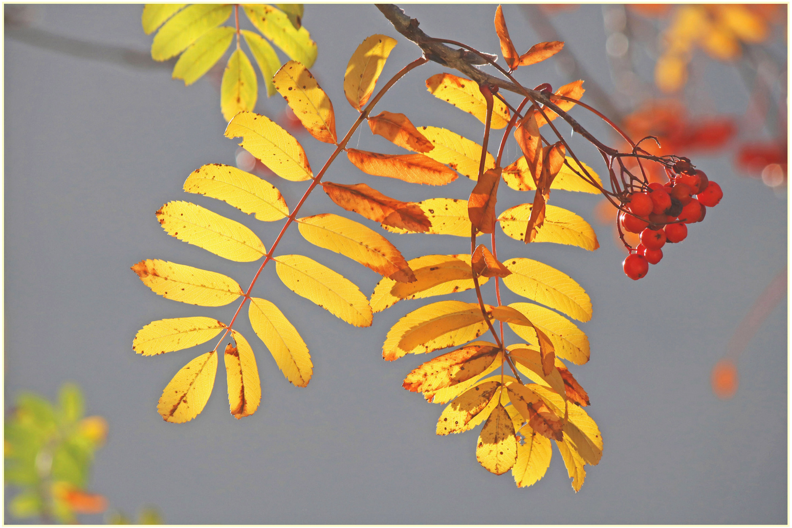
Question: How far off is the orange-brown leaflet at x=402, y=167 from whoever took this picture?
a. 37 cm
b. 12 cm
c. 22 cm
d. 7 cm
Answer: c

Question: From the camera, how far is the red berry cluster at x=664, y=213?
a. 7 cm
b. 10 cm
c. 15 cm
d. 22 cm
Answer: d

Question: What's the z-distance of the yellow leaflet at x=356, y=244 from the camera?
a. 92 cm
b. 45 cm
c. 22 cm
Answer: c

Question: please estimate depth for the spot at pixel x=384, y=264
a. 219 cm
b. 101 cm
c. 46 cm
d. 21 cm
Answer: d

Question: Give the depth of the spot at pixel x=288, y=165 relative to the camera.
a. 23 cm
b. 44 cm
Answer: a

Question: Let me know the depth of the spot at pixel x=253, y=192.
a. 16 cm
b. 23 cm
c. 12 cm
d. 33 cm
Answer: b

